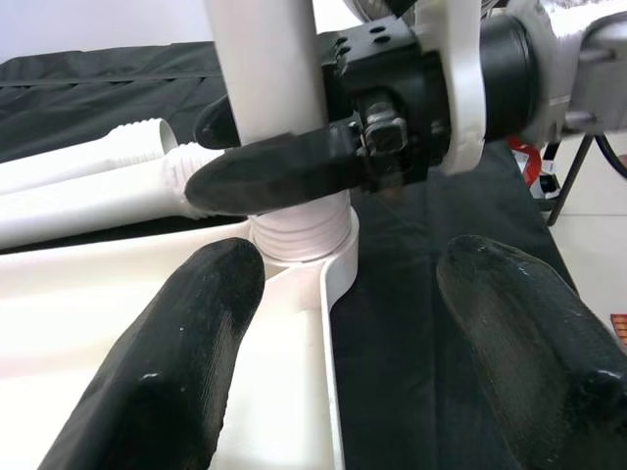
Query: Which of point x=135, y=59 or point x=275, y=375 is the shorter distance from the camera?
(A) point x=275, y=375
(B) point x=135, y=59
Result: A
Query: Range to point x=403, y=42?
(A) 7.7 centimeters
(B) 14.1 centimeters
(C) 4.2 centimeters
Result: B
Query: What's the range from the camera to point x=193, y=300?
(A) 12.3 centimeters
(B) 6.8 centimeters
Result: B
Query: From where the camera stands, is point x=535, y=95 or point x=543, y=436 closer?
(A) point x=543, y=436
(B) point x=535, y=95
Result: A
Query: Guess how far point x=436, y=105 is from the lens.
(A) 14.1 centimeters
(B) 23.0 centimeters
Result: A
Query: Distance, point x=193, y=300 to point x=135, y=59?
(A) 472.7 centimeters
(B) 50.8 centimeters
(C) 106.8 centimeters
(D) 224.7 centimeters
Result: B
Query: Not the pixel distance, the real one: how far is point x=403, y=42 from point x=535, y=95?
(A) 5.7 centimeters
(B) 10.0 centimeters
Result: A
